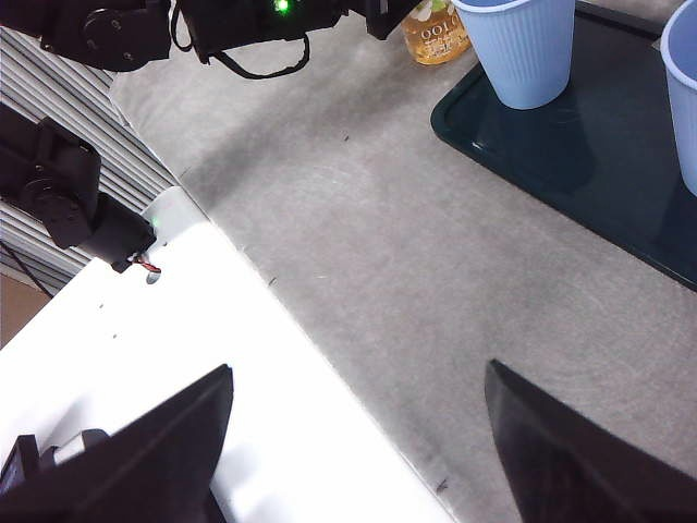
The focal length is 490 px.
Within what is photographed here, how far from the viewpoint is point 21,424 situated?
50.5 cm

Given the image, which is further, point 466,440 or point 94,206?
point 94,206

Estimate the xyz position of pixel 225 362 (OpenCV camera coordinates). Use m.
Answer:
(-0.113, 0.088, 0.422)

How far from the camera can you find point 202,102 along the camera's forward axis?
2.063 feet

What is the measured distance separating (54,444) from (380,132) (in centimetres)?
42.9

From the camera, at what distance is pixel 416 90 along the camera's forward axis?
0.47 meters

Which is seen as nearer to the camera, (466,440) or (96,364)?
(466,440)

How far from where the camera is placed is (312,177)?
478mm

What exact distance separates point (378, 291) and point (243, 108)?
0.32m

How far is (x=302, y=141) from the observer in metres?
0.51

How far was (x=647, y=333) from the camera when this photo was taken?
0.949 feet

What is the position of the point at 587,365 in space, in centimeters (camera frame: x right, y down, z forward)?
(13.8, 6.3, 29.6)

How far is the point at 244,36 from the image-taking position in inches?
14.64

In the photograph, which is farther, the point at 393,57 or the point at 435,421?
the point at 393,57

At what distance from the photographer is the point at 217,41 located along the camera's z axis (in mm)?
368

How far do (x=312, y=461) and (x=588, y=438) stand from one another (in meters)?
0.29

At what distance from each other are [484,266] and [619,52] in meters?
0.20
